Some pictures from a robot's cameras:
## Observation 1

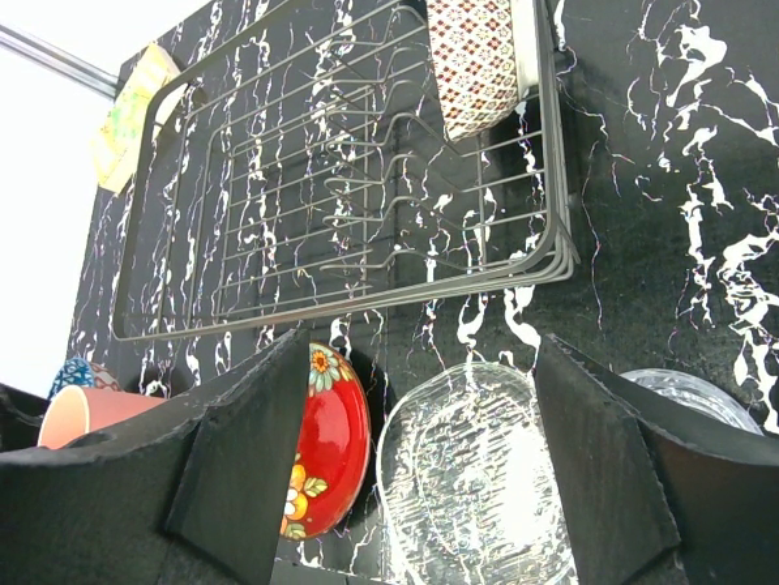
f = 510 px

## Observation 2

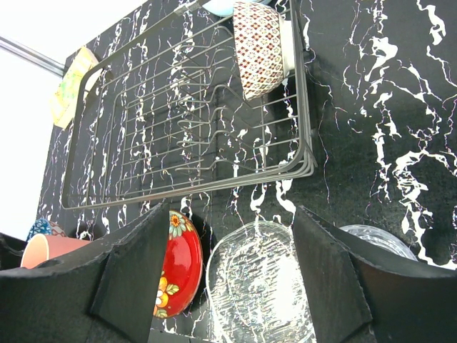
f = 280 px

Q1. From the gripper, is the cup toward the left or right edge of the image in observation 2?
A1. left

